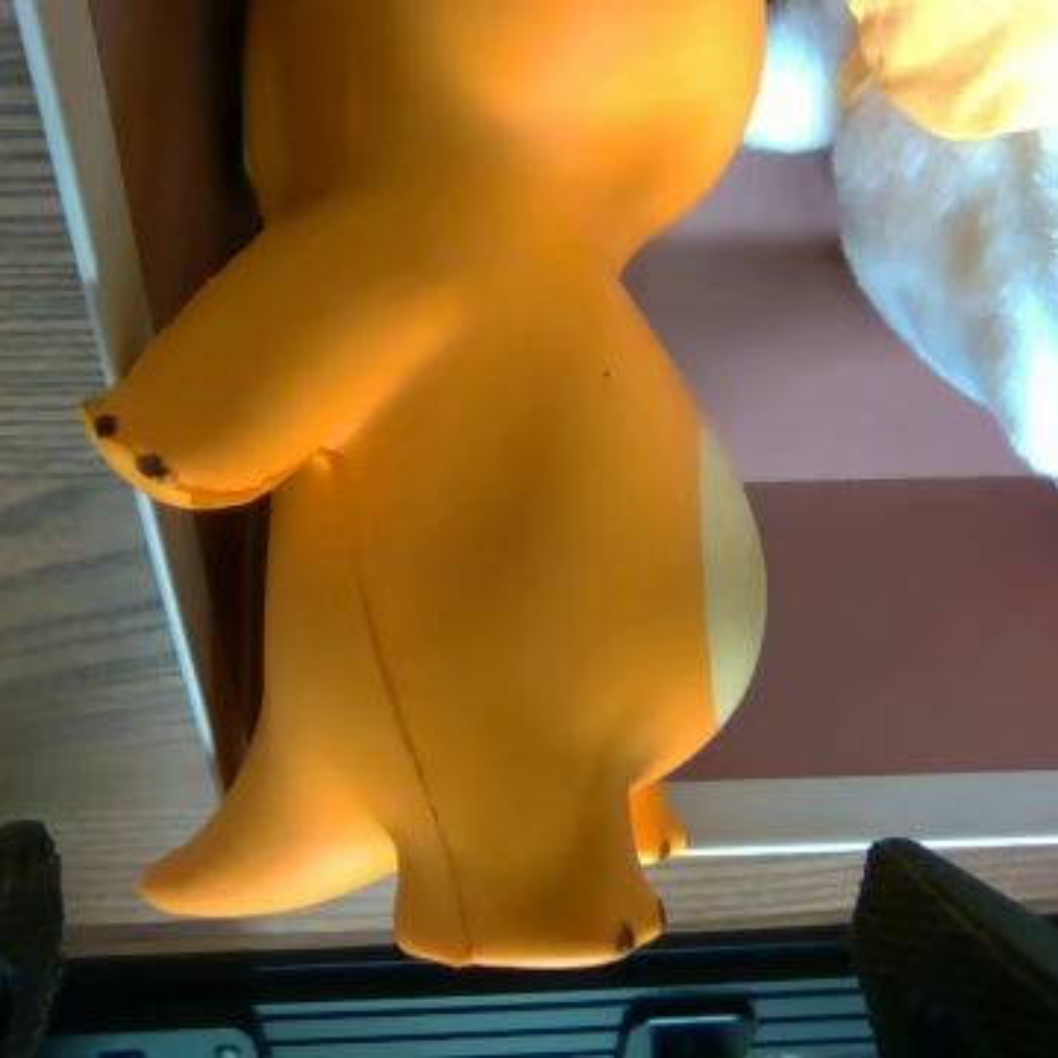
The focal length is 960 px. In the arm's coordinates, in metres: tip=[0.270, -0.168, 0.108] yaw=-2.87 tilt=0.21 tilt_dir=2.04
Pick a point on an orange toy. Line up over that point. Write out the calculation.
Orange toy: pixel (412, 371)
Where the gripper would land: (455, 869)
Gap right in the picture ≈ -0.004 m
Gap up in the picture ≈ 0.039 m
Picture right, in the arm's axes = (cos(yaw), sin(yaw)) = (cos(-2.87), sin(-2.87)) = (-0.963, -0.268)
Picture up, in the arm's axes = (-sin(yaw), cos(yaw)) = (0.268, -0.963)
Move = gap right × picture right + gap up × picture up = -0.004 × (-0.963, -0.268) + 0.039 × (0.268, -0.963) = (0.014, -0.036) m
Target = tip + move = (0.270, -0.168) + (0.014, -0.036) = (0.284, -0.204) m
Distance to move = √(0.014² + (-0.036)²) = 0.039 m
Lined up to begin with (within 0.02 m)? 0.039 ≥ 0.02, so no
